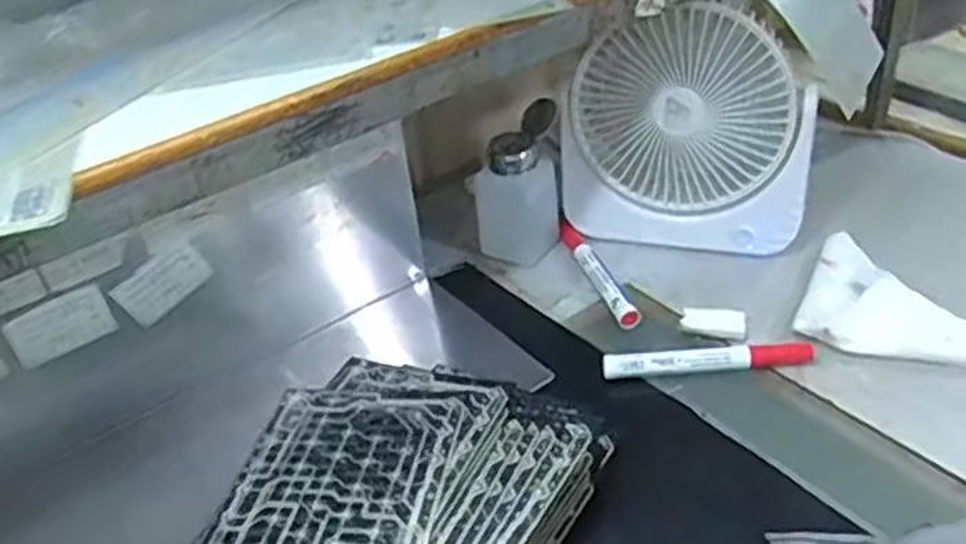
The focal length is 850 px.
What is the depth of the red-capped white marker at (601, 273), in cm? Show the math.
Edges: (562, 221), (635, 327)
Actual size across the line of sight ≈ 10.3 cm
Size in pixels = √((635 - 562)² + (327 - 221)²) = 129 px
Distance = focal length × actual size / size in pixels = 850 × 10.3 / 129 = 67.9 cm
